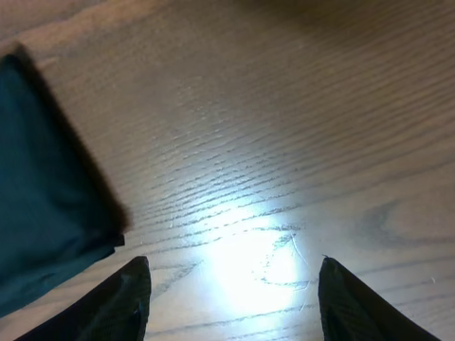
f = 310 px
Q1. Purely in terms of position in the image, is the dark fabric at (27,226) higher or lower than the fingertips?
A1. higher

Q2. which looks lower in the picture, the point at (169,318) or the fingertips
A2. the point at (169,318)

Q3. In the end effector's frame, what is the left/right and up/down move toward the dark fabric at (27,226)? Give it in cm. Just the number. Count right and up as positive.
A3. (-15.8, -6.5)

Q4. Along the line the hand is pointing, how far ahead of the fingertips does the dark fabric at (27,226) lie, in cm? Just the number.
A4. 12.0

